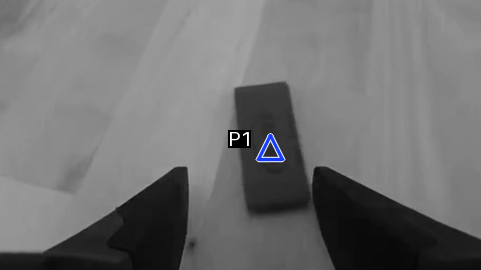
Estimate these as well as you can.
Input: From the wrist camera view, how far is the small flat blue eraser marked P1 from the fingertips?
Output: 1.4 centimeters
